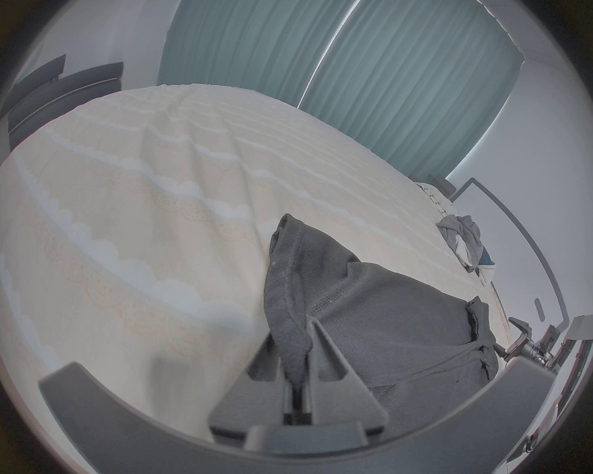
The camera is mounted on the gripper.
Q: Judge whether point (x=250, y=227) lies more than 9.8 cm away from the camera. Write 1 for yes and 0 for no.
A: 1
Q: Estimate the real-world distance between point (x=206, y=169) and point (x=212, y=176).
A: ~1.3 cm
Q: Quick one: depth of point (x=255, y=218)?
A: ~13.2 cm
Q: Tell me how far into the scene point (x=212, y=176) sits, measured from the camera.
A: ~13.9 cm
Q: Point (x=383, y=123) is how far from the camera?
A: ~113.4 cm
Q: Of point (x=427, y=128) and point (x=206, y=169), which sits deeper in the scene?
A: point (x=427, y=128)
Q: How far away from the viewer does point (x=353, y=202) sit?
A: ~23.9 cm
